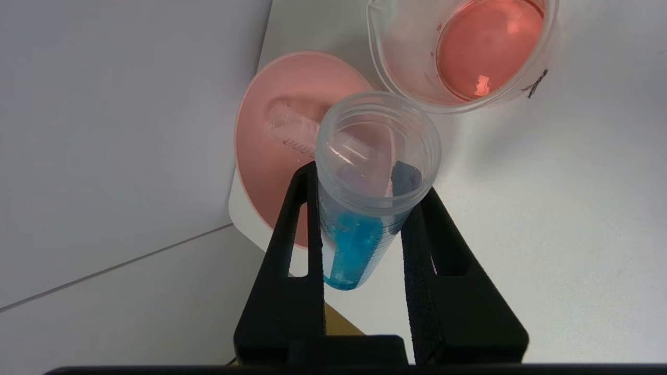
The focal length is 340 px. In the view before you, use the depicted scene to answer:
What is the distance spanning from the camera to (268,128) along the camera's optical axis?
296 millimetres

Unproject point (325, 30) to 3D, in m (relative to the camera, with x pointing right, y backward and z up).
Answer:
(-0.004, -0.306, 0.141)

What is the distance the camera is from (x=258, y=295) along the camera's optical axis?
7.5cm

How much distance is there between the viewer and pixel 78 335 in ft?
1.092

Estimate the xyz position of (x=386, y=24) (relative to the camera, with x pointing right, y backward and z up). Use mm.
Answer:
(30, -177, 85)

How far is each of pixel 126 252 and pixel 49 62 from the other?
192 millimetres

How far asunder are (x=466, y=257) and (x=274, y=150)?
9.79 inches

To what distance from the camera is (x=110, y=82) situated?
250 mm

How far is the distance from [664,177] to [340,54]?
0.245m

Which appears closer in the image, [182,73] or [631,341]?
[631,341]

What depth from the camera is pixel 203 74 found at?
31.1cm

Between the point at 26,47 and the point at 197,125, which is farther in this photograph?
the point at 197,125

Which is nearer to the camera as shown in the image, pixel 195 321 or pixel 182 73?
pixel 182 73

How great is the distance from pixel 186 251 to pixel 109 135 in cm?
18.6

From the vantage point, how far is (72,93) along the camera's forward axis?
9.19 inches

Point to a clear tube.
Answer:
(292, 125)

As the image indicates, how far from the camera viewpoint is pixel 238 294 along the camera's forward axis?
1.851ft

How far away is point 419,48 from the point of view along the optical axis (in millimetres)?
234
